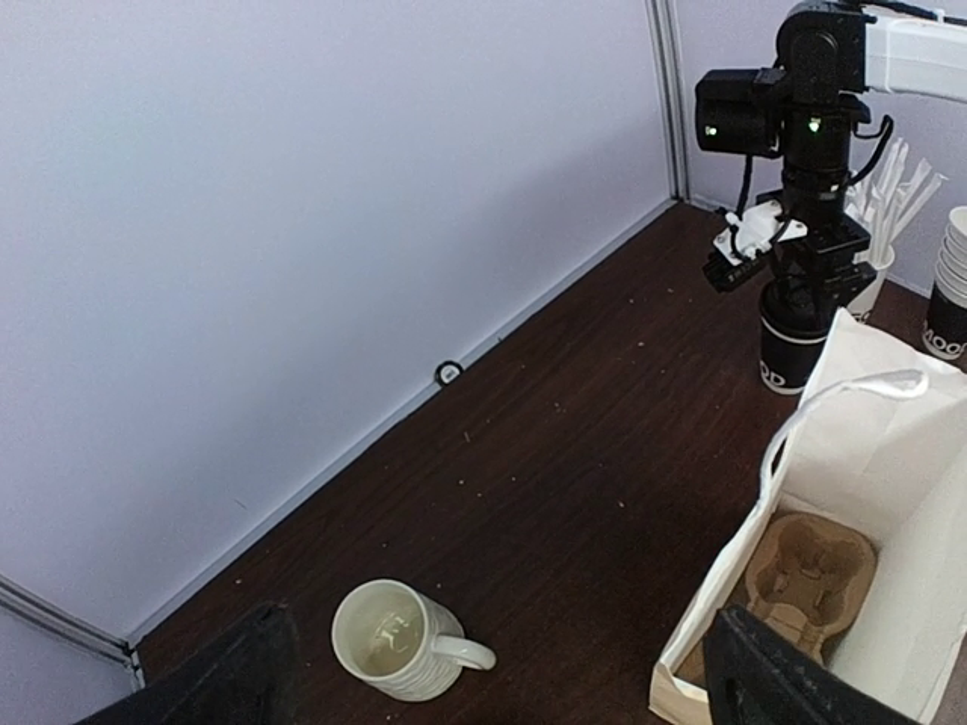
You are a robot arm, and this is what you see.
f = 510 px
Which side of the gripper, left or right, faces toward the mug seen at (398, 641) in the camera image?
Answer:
Left
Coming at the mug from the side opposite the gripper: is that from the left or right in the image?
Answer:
Left
